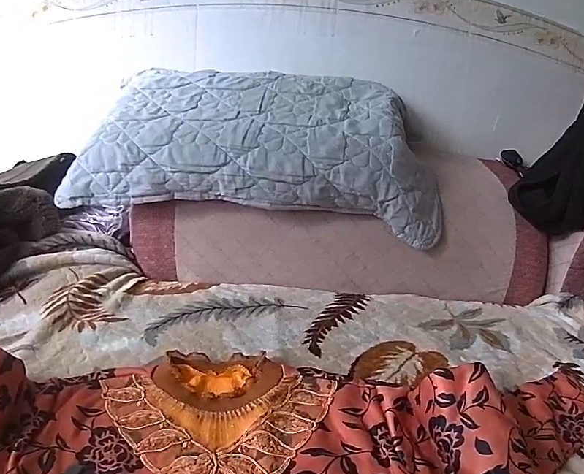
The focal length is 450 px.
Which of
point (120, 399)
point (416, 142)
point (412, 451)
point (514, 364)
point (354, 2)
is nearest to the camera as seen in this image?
point (412, 451)

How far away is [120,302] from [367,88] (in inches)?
24.13

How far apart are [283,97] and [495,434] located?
2.195ft

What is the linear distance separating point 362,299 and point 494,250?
10.94 inches

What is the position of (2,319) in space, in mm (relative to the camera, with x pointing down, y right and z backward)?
(106, -454, -592)

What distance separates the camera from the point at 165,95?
2.710ft

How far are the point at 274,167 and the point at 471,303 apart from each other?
0.427 metres

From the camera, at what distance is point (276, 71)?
0.962 meters

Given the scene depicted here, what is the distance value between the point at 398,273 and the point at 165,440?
19.92 inches

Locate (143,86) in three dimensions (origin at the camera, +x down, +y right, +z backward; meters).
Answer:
(-0.324, -0.299, -0.865)

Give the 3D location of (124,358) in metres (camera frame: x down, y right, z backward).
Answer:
(0.156, -0.224, -0.555)

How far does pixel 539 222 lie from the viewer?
79.6cm

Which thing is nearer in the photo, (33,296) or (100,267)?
(33,296)

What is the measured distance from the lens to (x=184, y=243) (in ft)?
2.569

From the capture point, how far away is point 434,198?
30.20 inches

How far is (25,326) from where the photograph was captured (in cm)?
58.1

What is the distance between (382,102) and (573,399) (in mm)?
601

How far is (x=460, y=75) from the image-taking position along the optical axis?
37.38 inches

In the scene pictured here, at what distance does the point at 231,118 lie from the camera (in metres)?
0.755

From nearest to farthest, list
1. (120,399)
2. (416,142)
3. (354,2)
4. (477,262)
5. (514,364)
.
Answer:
(120,399)
(514,364)
(477,262)
(354,2)
(416,142)

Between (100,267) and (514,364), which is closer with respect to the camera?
(514,364)

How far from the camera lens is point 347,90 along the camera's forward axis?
85.9cm
